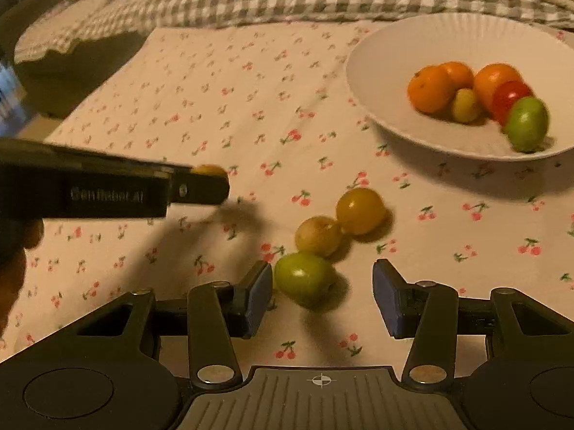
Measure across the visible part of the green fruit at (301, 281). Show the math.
Actual size ≈ 2.8 cm
Edge pixels: (290, 299), (318, 256)
Size in the image = √((318 - 290)² + (299 - 256)²) = 51 px
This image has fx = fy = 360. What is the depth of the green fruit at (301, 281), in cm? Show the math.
Distance from the camera = focal length × actual size / size in the image = 360 × 2.8 / 51 = 19.8 cm
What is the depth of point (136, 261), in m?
0.24
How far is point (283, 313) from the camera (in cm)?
19.4
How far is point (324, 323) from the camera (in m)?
0.19
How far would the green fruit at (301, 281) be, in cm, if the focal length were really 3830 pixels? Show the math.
Distance from the camera = focal length × actual size / size in the image = 3830 × 2.8 / 51 = 210.3 cm
